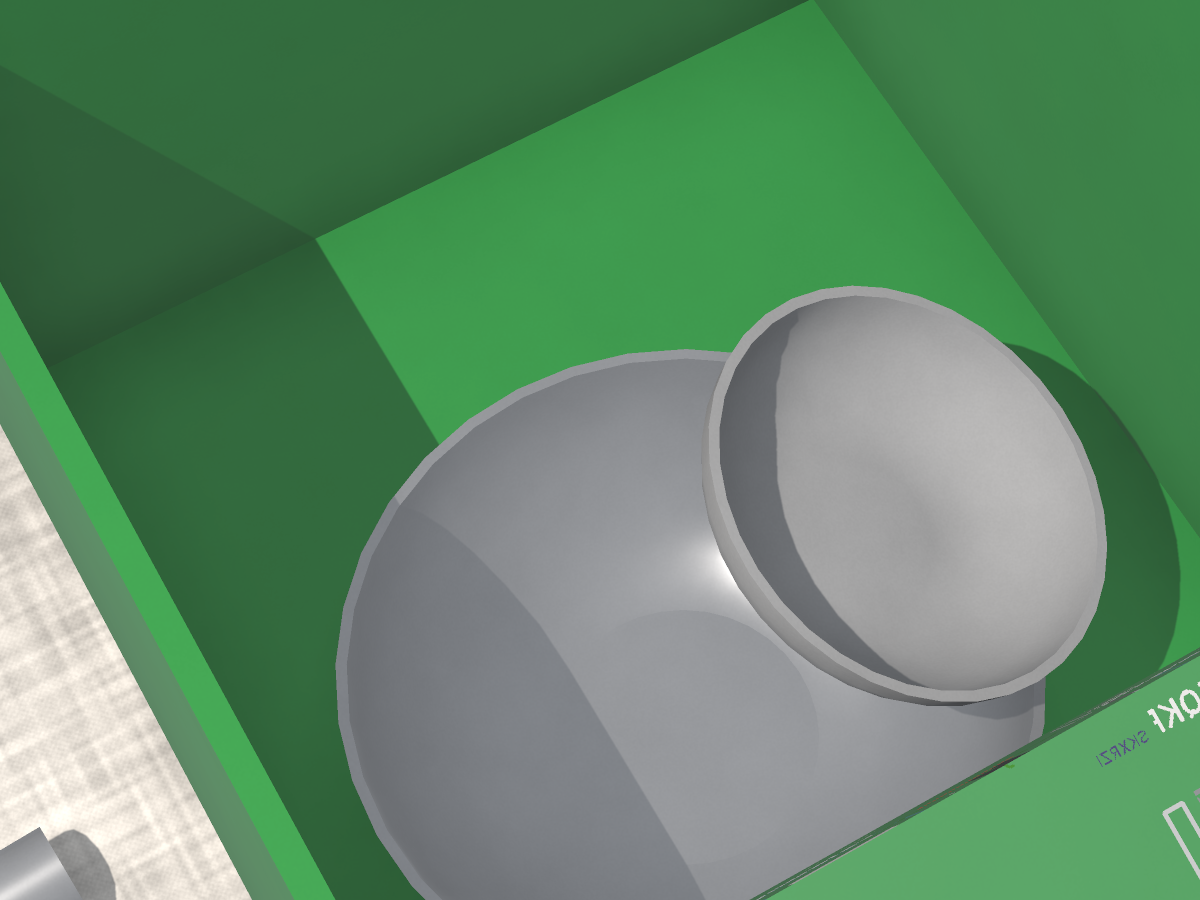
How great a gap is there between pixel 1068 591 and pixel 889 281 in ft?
0.509

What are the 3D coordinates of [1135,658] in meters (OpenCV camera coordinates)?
(0.155, 0.060, 0.818)

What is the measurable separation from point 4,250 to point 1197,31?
0.333 metres

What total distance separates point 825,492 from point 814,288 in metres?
0.130

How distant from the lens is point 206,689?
22.96 inches

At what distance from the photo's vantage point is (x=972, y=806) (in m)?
0.669

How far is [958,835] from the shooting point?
2.190ft

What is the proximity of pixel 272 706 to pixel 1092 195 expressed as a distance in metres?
0.275

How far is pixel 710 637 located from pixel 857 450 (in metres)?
0.083

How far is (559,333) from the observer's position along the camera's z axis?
863 mm

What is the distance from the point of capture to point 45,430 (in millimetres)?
609

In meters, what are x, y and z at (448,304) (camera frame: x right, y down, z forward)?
(-0.047, -0.045, 0.868)

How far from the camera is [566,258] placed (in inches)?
34.43

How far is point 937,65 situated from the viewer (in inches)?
33.38

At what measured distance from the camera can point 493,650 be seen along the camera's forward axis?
80.8 cm

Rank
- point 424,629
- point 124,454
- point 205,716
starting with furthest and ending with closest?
point 124,454 > point 424,629 > point 205,716

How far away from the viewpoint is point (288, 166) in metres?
0.834

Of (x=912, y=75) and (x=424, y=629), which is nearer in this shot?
(x=424, y=629)

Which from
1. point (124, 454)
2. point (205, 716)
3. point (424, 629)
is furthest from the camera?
point (124, 454)

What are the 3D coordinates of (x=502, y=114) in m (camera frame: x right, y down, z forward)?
(-0.030, -0.104, 0.874)

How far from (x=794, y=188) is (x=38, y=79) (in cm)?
25.6

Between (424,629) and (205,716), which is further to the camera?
(424,629)
